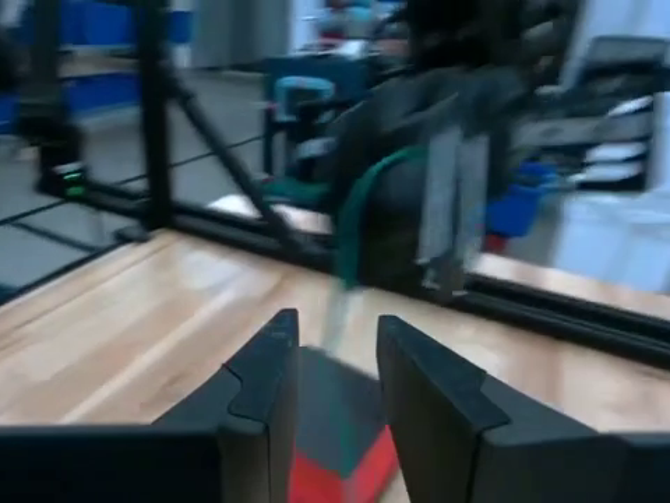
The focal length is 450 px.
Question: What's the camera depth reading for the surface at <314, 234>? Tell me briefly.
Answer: It's roughly 64.5 cm from the lens.

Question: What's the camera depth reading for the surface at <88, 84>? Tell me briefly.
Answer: It's roughly 374.9 cm from the lens.

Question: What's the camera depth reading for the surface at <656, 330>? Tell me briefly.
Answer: It's roughly 50.8 cm from the lens.

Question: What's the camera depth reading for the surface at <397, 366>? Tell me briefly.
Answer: It's roughly 8.9 cm from the lens.

